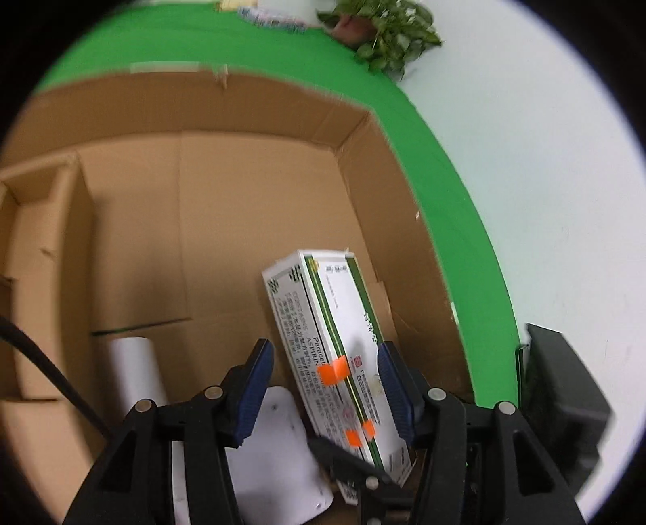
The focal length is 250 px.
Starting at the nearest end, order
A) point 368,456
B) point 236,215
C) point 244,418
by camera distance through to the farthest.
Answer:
1. point 244,418
2. point 368,456
3. point 236,215

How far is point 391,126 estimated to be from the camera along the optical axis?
1.321ft

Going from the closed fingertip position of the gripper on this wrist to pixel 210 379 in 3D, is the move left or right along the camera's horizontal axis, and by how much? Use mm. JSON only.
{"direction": "left", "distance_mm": 68}

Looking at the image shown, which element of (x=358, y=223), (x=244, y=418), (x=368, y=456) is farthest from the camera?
(x=358, y=223)

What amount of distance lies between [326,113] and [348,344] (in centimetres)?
20.7

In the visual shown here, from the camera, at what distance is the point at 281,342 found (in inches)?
6.35

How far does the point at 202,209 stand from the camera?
158 millimetres

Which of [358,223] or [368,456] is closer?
[368,456]

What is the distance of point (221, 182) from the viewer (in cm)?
17.1

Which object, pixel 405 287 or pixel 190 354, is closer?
pixel 190 354

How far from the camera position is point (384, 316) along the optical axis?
0.213 m

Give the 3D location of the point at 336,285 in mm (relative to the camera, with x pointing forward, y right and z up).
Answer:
(149, 7, -4)

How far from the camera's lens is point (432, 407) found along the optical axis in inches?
2.69

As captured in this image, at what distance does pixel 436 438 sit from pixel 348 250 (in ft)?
0.586

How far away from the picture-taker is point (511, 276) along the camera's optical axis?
0.481 m

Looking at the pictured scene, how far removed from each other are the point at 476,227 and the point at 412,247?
1.193 ft

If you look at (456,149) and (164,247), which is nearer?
(164,247)

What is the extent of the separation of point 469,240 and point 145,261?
0.480 meters

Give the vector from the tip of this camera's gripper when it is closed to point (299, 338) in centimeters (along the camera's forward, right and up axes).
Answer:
(1.1, -1.4, 0.0)

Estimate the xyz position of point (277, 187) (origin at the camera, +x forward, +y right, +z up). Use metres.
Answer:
(0.197, -0.040, 0.078)

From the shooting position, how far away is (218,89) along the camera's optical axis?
5.49 inches

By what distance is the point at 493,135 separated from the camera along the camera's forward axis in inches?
16.97

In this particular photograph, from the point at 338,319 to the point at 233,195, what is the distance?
0.122 meters

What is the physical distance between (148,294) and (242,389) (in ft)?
0.320

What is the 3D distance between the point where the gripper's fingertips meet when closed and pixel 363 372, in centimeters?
3.4

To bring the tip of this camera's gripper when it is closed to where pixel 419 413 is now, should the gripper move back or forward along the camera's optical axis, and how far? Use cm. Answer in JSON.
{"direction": "back", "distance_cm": 6.3}

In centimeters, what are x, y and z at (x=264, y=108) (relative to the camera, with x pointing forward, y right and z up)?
(17.6, -5.3, 15.1)
